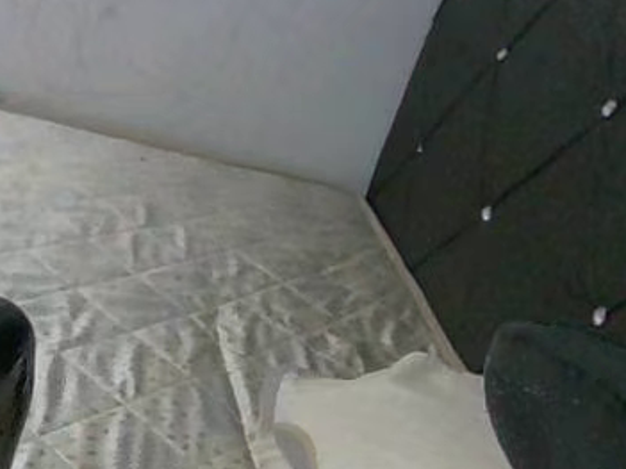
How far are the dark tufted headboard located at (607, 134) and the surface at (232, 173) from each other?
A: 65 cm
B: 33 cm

A

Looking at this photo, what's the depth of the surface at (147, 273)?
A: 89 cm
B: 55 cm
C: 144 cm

A

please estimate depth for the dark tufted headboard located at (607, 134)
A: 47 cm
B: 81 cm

B

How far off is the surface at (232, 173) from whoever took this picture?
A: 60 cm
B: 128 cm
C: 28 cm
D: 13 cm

B

